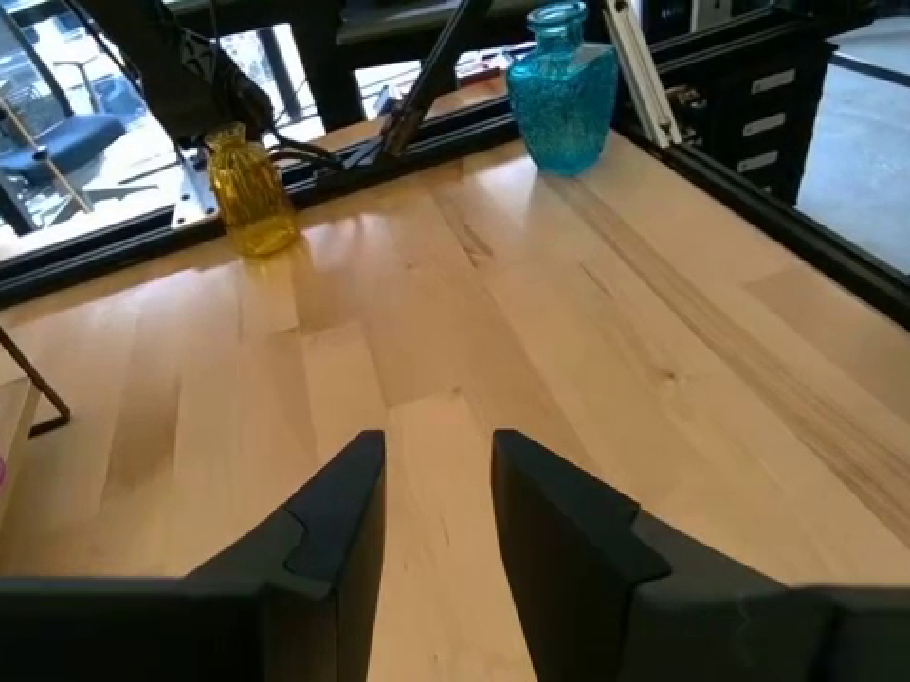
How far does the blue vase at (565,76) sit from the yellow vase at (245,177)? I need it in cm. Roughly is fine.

It comes to 27 centimeters.

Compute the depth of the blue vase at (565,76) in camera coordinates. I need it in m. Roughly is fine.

Its depth is about 0.47 meters.

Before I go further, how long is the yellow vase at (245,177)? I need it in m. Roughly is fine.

I'd put the yellow vase at (245,177) at 0.11 meters.

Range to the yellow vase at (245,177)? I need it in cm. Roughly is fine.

About 52 centimeters.

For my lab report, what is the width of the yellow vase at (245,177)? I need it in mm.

About 57 millimeters.

